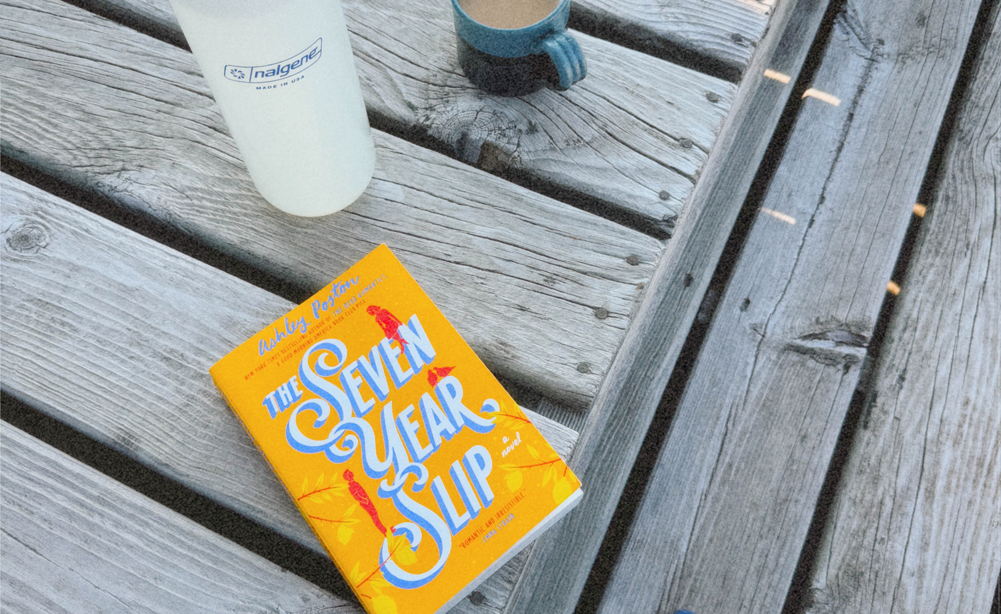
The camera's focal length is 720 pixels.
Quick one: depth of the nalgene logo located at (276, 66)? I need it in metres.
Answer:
I'd say 0.405 metres.
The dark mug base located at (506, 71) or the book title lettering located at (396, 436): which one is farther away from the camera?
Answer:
I think the dark mug base.
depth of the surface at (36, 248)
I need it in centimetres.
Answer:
That's 55.2 centimetres.
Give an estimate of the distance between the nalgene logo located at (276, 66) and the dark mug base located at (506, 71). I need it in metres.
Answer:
Close to 0.202 metres.
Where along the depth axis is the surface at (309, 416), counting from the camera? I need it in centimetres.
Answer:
It's about 47.0 centimetres away.
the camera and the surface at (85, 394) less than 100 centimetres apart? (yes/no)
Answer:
Yes.
